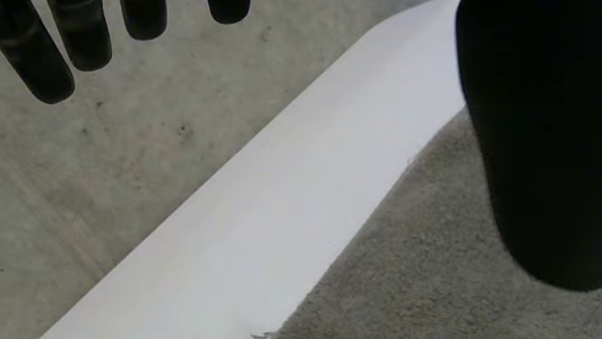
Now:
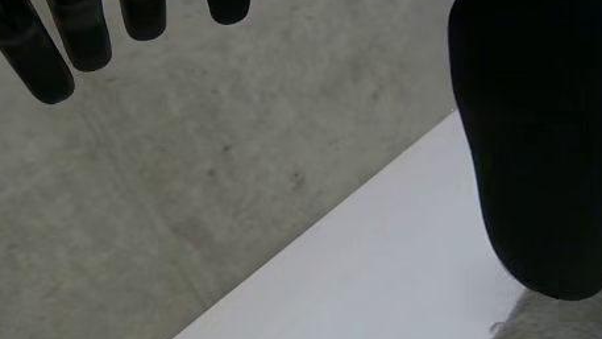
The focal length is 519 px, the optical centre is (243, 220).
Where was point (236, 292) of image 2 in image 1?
[128, 259]
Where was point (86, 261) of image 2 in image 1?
out of view
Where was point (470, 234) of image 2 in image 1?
[355, 161]
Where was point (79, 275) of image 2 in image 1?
out of view
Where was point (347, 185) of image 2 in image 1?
[241, 134]
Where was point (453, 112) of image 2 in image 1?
[348, 50]
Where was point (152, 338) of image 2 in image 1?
[37, 320]
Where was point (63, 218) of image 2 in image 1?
out of view
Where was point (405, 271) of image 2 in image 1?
[289, 208]
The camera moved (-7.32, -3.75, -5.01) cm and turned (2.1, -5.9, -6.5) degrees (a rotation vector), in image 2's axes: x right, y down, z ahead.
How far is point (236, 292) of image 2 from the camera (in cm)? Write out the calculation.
In image 1: (128, 259)
Lens distortion: small
With the camera's turn undone = (128, 259) rotated by (-2.1, 5.9, 6.5) degrees = (178, 267)
Disparity in x = 178 - 236 = -58 px
Pixels from centre = 178 - 243 = -65 px
Depth = (focal length · move right - pixels from centre · move ahead) / disparity = (519 · (-7.32) - (-65) · (-5.01)) / (-58) = (-3799.08 - 325.65) / (-58) = -4124.73 / (-58) = 71.1 cm
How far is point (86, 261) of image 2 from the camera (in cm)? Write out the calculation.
In image 1: out of view, so can't triangulate
Depth by eye ≈ 63.4 cm
